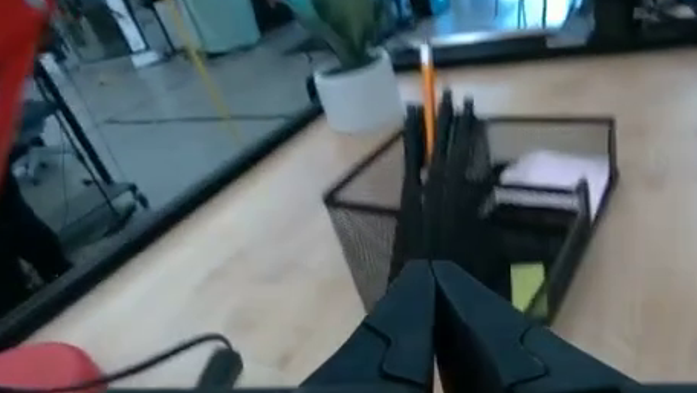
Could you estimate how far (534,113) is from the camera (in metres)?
0.505

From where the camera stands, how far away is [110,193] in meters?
2.924

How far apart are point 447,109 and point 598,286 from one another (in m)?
0.139

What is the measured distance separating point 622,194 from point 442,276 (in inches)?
12.33

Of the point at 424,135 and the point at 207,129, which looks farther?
the point at 207,129

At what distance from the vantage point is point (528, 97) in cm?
54.9

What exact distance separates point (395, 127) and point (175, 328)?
0.335m

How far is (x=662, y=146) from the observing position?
1.266ft

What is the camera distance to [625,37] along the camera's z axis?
0.568 metres

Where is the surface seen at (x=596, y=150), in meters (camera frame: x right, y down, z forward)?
(0.187, -0.035, 0.360)

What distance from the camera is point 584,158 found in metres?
0.368

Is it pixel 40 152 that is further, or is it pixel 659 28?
pixel 40 152

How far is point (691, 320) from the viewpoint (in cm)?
24.4

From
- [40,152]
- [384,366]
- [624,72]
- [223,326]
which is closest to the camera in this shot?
[384,366]

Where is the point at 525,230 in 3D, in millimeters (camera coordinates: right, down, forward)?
(121, 23, 332)

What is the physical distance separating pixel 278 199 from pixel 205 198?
102 mm

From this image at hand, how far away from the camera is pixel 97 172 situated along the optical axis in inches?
118.82

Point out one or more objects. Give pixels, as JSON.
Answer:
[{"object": "orange pencil", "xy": [428, 78]}]
